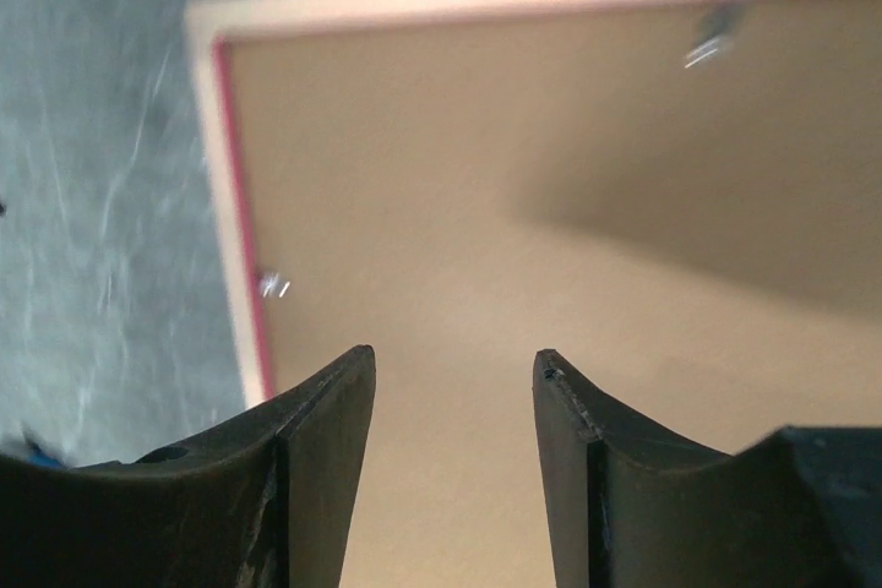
How much more forward travel do the fingers need to be level with the brown backing board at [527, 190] (mm)?
=> 72
The gripper must shift which way to line up with the brown backing board, left or right?
=> right
